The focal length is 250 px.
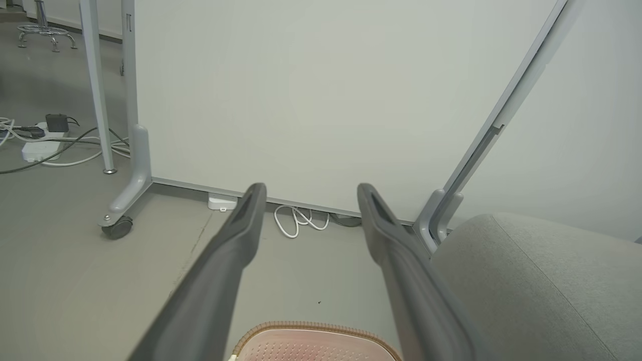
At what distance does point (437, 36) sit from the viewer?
588mm

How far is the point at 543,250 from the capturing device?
462 millimetres

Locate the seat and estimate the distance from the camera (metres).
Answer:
(541, 281), 0.415 metres

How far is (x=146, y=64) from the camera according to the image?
1.880ft

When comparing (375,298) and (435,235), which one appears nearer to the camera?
(375,298)

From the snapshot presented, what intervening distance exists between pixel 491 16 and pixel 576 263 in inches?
22.46

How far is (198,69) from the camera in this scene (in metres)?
0.587

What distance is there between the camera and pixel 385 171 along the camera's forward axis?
0.785 metres

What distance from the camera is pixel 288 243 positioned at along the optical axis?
75.9 centimetres

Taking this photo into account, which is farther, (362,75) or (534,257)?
(362,75)

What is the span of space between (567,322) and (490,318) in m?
0.129

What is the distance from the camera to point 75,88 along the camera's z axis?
1252 mm

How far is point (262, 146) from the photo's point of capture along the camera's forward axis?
27.83 inches

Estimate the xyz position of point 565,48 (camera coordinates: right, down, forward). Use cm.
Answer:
(65.0, -33.2, 61.3)

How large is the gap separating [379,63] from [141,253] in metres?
0.763

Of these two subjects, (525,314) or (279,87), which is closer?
(525,314)

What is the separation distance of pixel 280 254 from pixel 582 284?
2.145 feet

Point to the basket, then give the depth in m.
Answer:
(311, 327), 0.412 m

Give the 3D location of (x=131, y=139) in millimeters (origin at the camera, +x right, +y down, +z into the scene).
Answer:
(-521, -92, 657)
